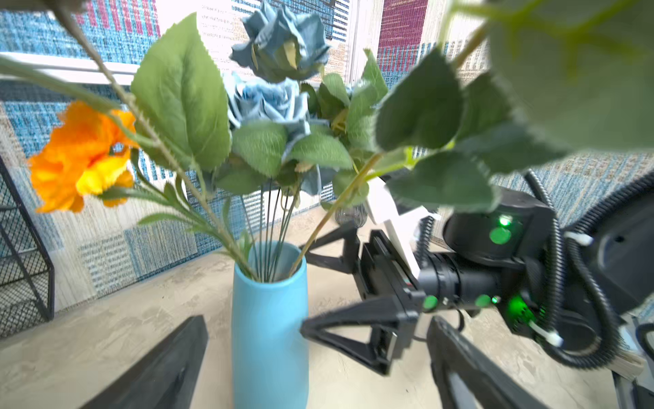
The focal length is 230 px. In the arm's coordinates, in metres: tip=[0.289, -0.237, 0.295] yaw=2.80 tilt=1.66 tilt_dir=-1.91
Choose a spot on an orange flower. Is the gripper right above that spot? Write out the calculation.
Orange flower: pixel (78, 166)
Spot straight below the gripper: below the picture
Offset right in the picture ≈ -0.134 m
Offset up in the picture ≈ 0.061 m
Picture right, in the arm's axes = (cos(yaw), sin(yaw)) = (cos(2.80), sin(2.80)) = (-0.942, 0.335)
Picture up, in the arm's axes = (-sin(yaw), cos(yaw)) = (-0.335, -0.942)
Move = offset right · picture right + offset up · picture up = -0.134 · (-0.942, 0.335) + 0.061 · (-0.335, -0.942) = (0.106, -0.102) m
Goal = tip + move = (0.289, -0.237) + (0.106, -0.102) = (0.395, -0.339) m
Length of the move = √(0.106² + (-0.102)²) = 0.147 m
Lined up (within 0.02 m)? 0.147 ≥ 0.02, so no
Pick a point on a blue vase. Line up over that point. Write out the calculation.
Blue vase: pixel (269, 307)
Spot straight below the gripper: below the picture
Offset right in the picture ≈ -0.035 m
Offset up in the picture ≈ 0.087 m
Picture right, in the arm's axes = (cos(yaw), sin(yaw)) = (cos(2.80), sin(2.80)) = (-0.942, 0.335)
Picture up, in the arm's axes = (-sin(yaw), cos(yaw)) = (-0.335, -0.942)
Move = offset right · picture right + offset up · picture up = -0.035 · (-0.942, 0.335) + 0.087 · (-0.335, -0.942) = (0.004, -0.094) m
Goal = tip + move = (0.289, -0.237) + (0.004, -0.094) = (0.293, -0.331) m
Length of the move = √(0.004² + (-0.094)²) = 0.094 m
Lined up to begin with (within 0.02 m)? 0.094 ≥ 0.02, so no
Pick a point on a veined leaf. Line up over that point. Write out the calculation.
Veined leaf: pixel (178, 88)
Spot straight below the gripper: below the picture
Offset right in the picture ≈ -0.084 m
Offset up in the picture ≈ 0.085 m
Picture right, in the arm's axes = (cos(yaw), sin(yaw)) = (cos(2.80), sin(2.80)) = (-0.942, 0.335)
Picture up, in the arm's axes = (-sin(yaw), cos(yaw)) = (-0.335, -0.942)
Move = offset right · picture right + offset up · picture up = -0.084 · (-0.942, 0.335) + 0.085 · (-0.335, -0.942) = (0.051, -0.108) m
Goal = tip + move = (0.289, -0.237) + (0.051, -0.108) = (0.340, -0.345) m
Length of the move = √(0.051² + (-0.108)²) = 0.119 m
Lined up to begin with (within 0.02 m)? 0.119 ≥ 0.02, so no
